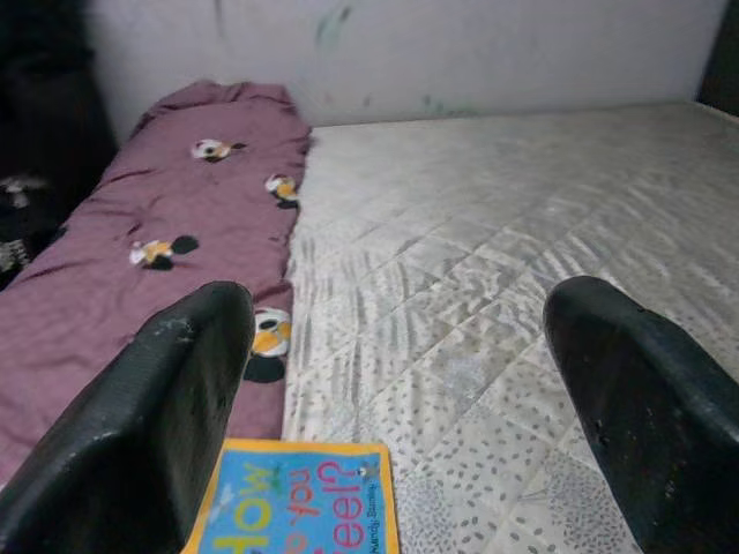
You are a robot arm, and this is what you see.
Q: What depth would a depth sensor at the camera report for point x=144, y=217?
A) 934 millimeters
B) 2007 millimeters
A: A
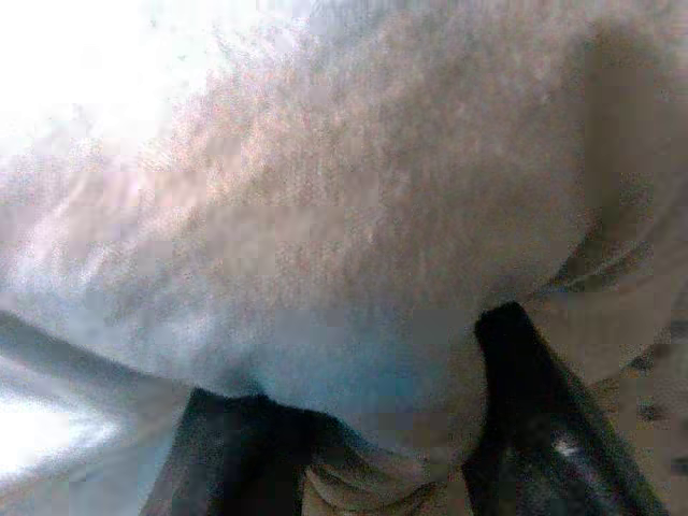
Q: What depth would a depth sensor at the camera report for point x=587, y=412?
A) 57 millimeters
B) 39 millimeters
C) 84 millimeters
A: A
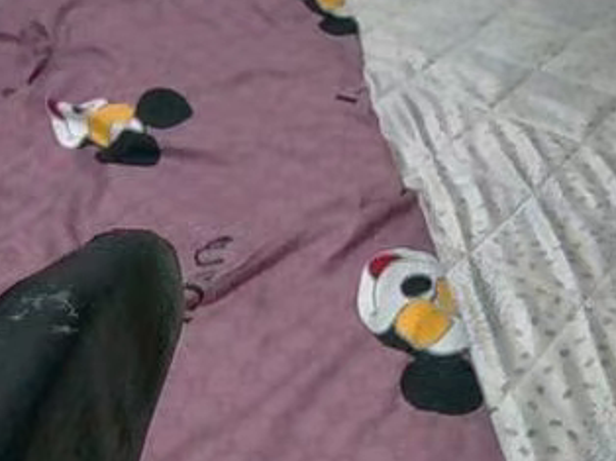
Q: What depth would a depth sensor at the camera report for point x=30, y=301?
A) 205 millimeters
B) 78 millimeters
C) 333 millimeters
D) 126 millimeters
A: B
